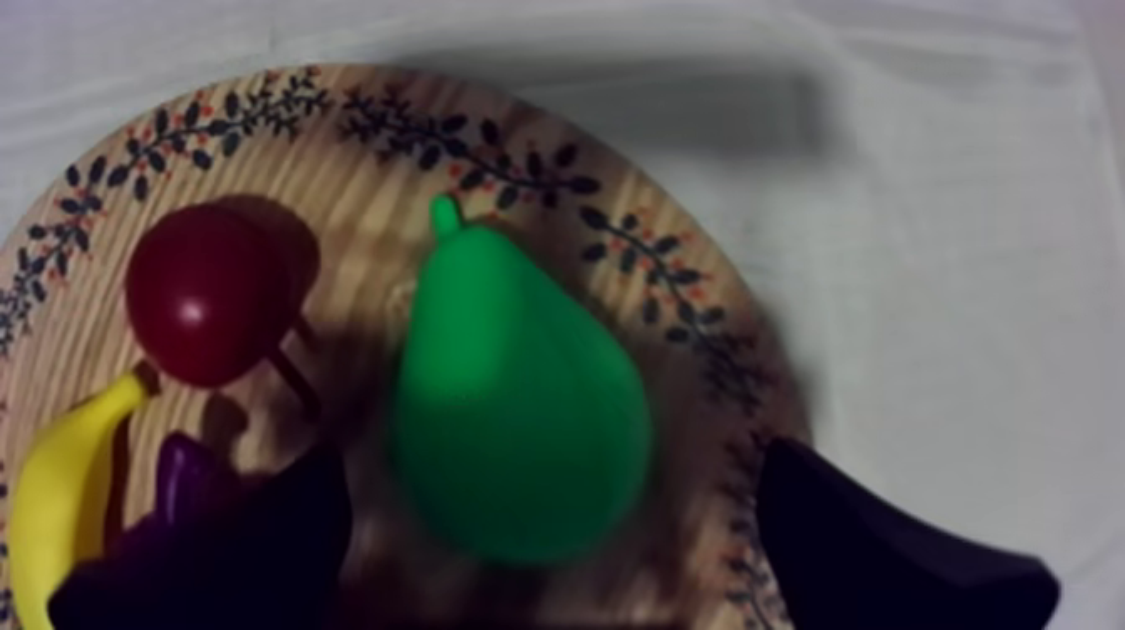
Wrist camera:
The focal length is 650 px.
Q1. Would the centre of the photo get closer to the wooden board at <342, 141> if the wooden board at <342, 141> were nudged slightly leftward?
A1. No

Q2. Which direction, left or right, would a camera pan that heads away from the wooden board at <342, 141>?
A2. Right

